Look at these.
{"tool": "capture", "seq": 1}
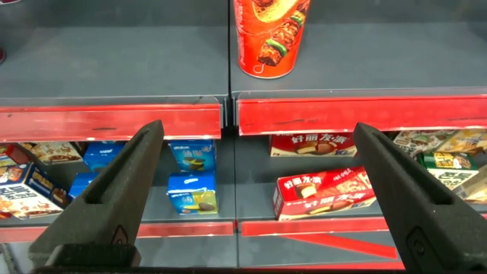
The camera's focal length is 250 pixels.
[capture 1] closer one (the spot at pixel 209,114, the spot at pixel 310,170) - The spot at pixel 209,114
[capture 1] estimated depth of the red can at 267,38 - 249mm
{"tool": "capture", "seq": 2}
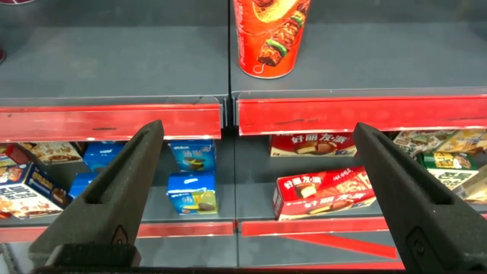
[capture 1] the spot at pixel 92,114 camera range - 258mm
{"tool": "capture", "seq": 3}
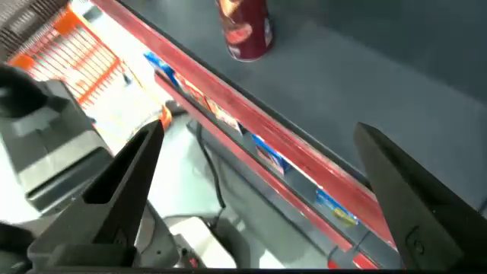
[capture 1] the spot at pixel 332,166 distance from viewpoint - 675mm
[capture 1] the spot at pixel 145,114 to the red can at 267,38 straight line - 150mm
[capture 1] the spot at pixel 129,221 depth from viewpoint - 86mm
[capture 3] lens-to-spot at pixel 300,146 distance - 281mm
